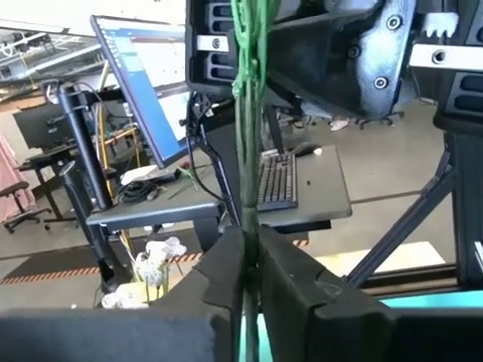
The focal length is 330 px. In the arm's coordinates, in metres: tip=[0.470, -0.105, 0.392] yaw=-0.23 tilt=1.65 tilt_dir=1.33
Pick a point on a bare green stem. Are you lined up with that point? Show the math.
Bare green stem: pixel (248, 191)
Where the gripper would land, going straight down: (250, 240)
Gap right in the image ≈ 0.003 m
Gap up in the image ≈ -0.005 m, after correcting for the viewing angle (in raw pixels, the point is above the landing spot)
Image right, in the arm's axes = (cos(yaw), sin(yaw)) = (cos(-0.23), sin(-0.23)) = (0.974, -0.228)
Image up, in the arm's axes = (-sin(yaw), cos(yaw)) = (0.228, 0.974)
Move = gap right × image right + gap up × image up = 0.003 × (0.974, -0.228) + (-0.005) × (0.228, 0.974) = (0.002, -0.006) m
Target = tip + move = (0.470, -0.105) + (0.002, -0.006) = (0.472, -0.111) m
Length of the move = √(0.002² + (-0.006)²) = 0.006 m
Lined up (within 0.02 m)? 0.006 < 0.02, so yes
